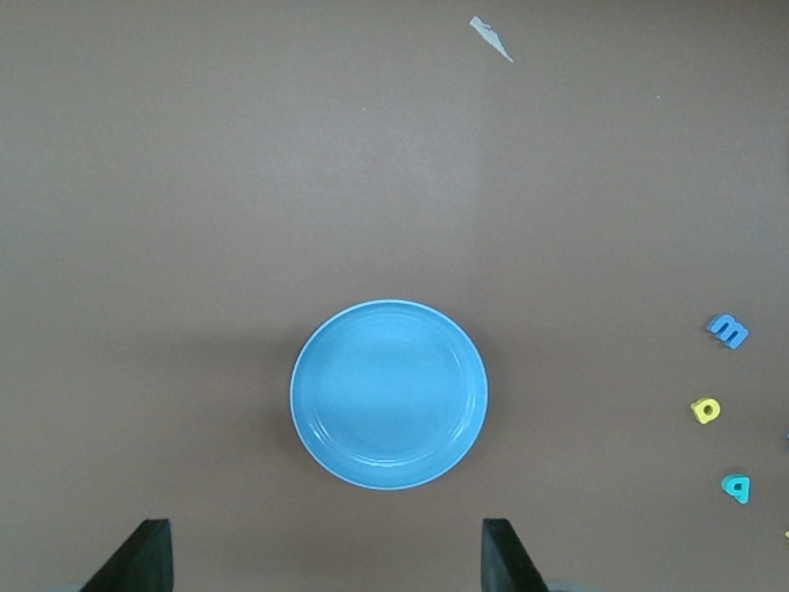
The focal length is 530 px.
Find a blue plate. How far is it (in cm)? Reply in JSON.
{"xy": [389, 380], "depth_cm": 53.8}
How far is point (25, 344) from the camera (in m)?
0.527
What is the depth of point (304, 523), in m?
0.568
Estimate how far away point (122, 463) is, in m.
0.550
